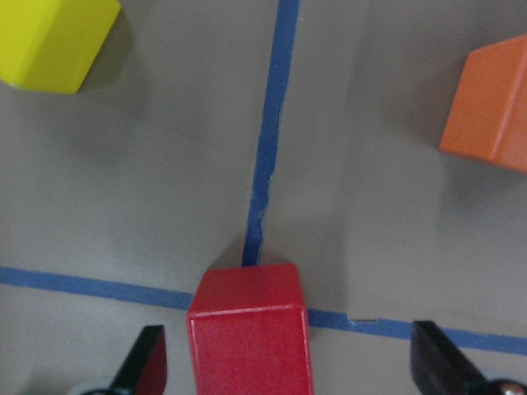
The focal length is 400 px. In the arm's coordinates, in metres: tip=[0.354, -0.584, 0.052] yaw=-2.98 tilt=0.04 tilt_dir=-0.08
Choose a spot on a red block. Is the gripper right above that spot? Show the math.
Red block: at (247, 318)
Where the gripper would land: (285, 328)
Offset right in the image ≈ -0.014 m
Offset up in the image ≈ 0.004 m
Image right, in the arm's axes = (cos(yaw), sin(yaw)) = (cos(-2.98), sin(-2.98)) = (-0.987, -0.161)
Image up, in the arm's axes = (-sin(yaw), cos(yaw)) = (0.161, -0.987)
Move = offset right × image right + offset up × image up = -0.014 × (-0.987, -0.161) + 0.004 × (0.161, -0.987) = (0.014, -0.002) m
Target = tip + move = (0.354, -0.584) + (0.014, -0.002) = (0.368, -0.586) m
Distance to move = √(0.014² + (-0.002)²) = 0.014 m
Lined up (within 0.02 m)? 0.014 < 0.02, so yes
